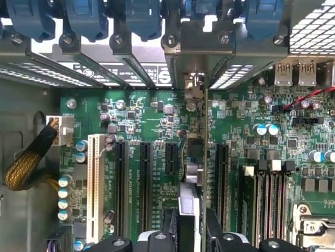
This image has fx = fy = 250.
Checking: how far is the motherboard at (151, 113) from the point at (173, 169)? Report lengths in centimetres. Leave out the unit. 4.9
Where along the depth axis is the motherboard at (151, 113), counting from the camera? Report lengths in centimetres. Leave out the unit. 20.8
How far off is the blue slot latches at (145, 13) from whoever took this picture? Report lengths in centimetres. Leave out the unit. 8.1
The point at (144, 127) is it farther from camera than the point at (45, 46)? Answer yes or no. yes
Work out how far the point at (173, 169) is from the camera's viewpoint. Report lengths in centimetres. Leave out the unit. 20.1
